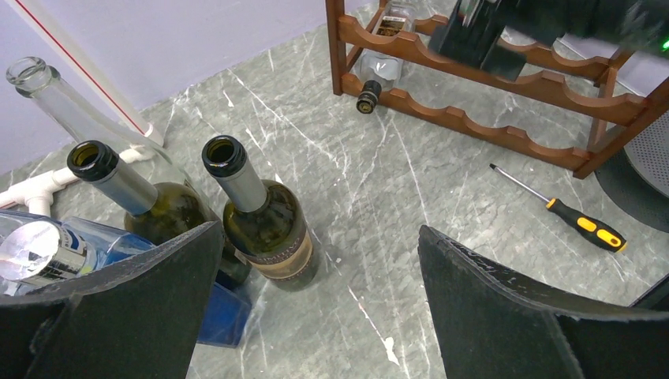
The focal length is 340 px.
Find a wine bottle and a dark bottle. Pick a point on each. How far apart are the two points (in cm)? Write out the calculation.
Wine bottle: pixel (263, 217), depth ≈ 29.5 cm
Dark bottle: pixel (166, 208), depth ≈ 29.8 cm
Gap in the image plane ≈ 8.7 cm
Depth gap = 29.8 - 29.5 = 0.3 cm
Straight-line distance = √(gap in the image plane² + depth gap²) = √(8.7² + 0.3²) = 8.7 cm
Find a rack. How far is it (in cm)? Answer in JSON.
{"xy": [633, 110], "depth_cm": 40.2}
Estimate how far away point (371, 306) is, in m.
0.45
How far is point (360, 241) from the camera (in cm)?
49.6
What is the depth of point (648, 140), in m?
0.47
